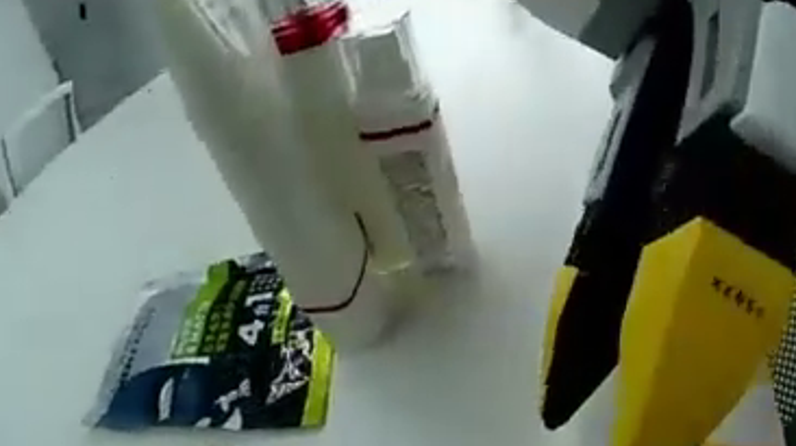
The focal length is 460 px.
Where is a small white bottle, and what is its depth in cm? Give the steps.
Pixel: (405, 138)
Edges: (372, 156), (446, 137)
Span in pixels = √((446 - 372)² + (156 - 137)²) = 76 px
Real span ≈ 2.9 cm
Distance = focal length × real span / span in pixels = 460 × 2.9 / 76 = 17.6 cm
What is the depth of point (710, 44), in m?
0.082
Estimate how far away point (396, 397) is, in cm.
17.5
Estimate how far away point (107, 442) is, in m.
0.181
